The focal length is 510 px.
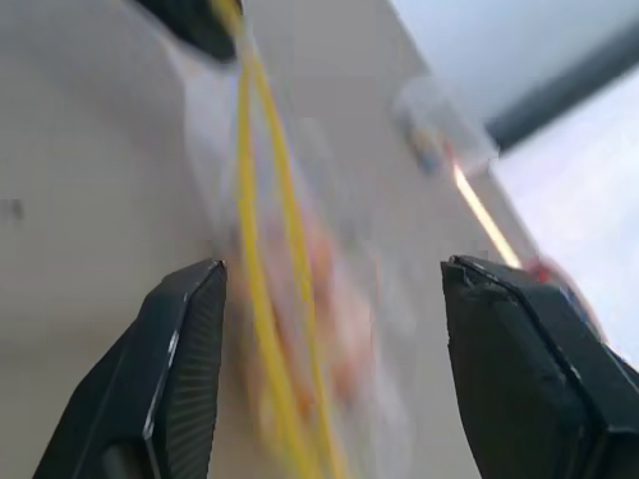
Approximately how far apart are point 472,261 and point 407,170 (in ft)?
1.317

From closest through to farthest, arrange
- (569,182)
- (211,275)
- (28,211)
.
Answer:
(211,275) < (28,211) < (569,182)

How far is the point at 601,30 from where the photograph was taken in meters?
0.859

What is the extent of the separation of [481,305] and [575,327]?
0.048 feet

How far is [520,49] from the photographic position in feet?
2.953

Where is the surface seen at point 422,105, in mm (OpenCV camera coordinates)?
(106, -139, 525)

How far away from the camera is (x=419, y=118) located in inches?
20.96

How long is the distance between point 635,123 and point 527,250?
36.4 cm

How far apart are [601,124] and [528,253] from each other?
0.351m

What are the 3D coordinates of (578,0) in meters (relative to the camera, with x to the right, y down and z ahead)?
(0.443, -0.410, 0.870)

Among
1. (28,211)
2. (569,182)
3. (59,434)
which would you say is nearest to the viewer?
(59,434)

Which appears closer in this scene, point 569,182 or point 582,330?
point 582,330

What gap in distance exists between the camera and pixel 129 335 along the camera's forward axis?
6.9cm

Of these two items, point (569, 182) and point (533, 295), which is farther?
point (569, 182)

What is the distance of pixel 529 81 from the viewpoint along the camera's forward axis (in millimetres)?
895

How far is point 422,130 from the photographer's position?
543 millimetres

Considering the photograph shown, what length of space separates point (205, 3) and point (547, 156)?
0.832 meters

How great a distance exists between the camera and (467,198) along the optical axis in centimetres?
56.5

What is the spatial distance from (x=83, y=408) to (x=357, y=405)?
21.2 cm

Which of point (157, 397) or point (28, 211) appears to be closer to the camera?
point (157, 397)

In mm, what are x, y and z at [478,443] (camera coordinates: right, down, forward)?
(25, 33, 84)

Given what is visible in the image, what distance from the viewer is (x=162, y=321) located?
70 millimetres

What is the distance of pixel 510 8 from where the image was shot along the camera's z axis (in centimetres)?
90.4
